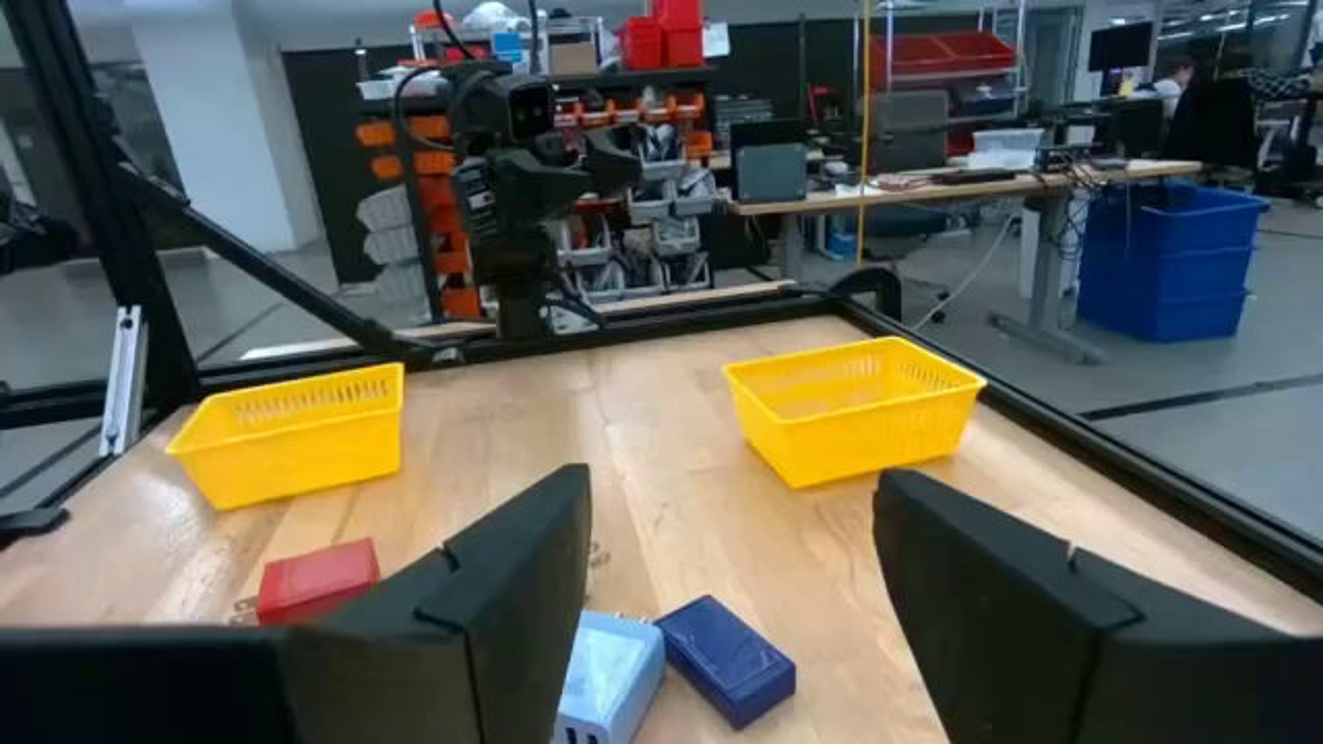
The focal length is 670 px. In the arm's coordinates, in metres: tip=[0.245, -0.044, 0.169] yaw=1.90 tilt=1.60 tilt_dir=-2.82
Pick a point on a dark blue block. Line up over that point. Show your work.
Dark blue block: at (732, 664)
Spot straight below the gripper: below the image
Error right in the image ~ 0.005 m
Error up in the image ~ 0.132 m
Image right, in the arm's axes = (cos(yaw), sin(yaw)) = (cos(1.90), sin(1.90)) = (-0.323, 0.946)
Image up, in the arm's axes = (-sin(yaw), cos(yaw)) = (-0.946, -0.323)
Move = error right * image right + error up * image up = 0.005 * (-0.323, 0.946) + 0.132 * (-0.946, -0.323) = (-0.126, -0.038) m
New position = tip + move = (0.245, -0.044) + (-0.126, -0.038) = (0.119, -0.082) m
Distance to move = sqrt((-0.126)**2 + (-0.038)**2) = 0.132 m
Lined up before the move (within 0.02 m)? 0.132 >= 0.02, so no
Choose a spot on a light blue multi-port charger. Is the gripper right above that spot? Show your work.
Light blue multi-port charger: at (617, 658)
Spot straight below the gripper: below the image
Error right in the image ~ -0.044 m
Error up in the image ~ 0.129 m
Image right, in the arm's axes = (cos(yaw), sin(yaw)) = (cos(1.90), sin(1.90)) = (-0.323, 0.946)
Image up, in the arm's axes = (-sin(yaw), cos(yaw)) = (-0.946, -0.323)
Move = error right * image right + error up * image up = -0.044 * (-0.323, 0.946) + 0.129 * (-0.946, -0.323) = (-0.108, -0.083) m
New position = tip + move = (0.245, -0.044) + (-0.108, -0.083) = (0.137, -0.127) m
Distance to move = sqrt((-0.108)**2 + (-0.083)**2) = 0.136 m
Lined up (within 0.02 m)? 0.136 >= 0.02, so no
